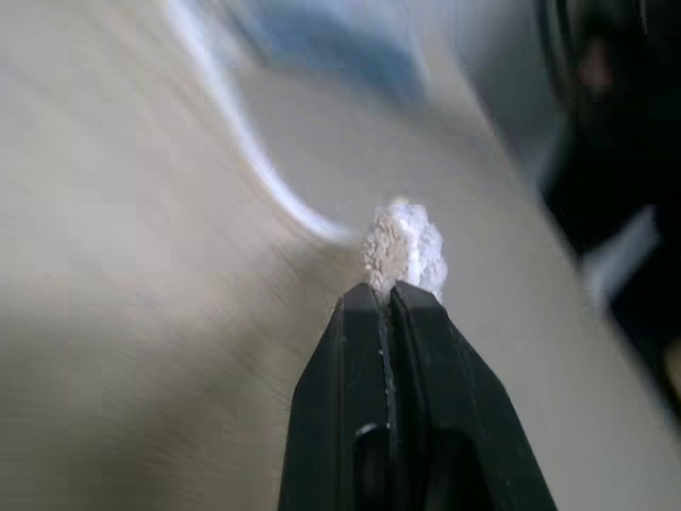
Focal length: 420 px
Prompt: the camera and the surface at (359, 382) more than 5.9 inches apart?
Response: No

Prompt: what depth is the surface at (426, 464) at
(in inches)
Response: 2.3 inches

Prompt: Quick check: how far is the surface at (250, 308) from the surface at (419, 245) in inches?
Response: 2.1 inches

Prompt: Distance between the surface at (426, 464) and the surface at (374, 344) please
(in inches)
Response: 0.8 inches

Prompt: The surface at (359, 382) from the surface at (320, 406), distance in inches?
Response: 0.3 inches

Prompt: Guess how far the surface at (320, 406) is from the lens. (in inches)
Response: 2.4 inches

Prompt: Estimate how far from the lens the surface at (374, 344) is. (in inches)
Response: 2.7 inches

